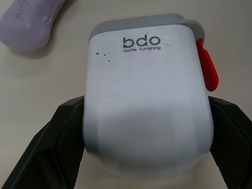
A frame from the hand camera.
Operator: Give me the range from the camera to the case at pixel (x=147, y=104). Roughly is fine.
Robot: 8 centimetres.
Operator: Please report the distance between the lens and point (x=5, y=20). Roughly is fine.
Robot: 13 centimetres.
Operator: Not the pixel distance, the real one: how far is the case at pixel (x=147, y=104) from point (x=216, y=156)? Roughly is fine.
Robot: 4 centimetres.
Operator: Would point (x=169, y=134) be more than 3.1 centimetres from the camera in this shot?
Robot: Yes.
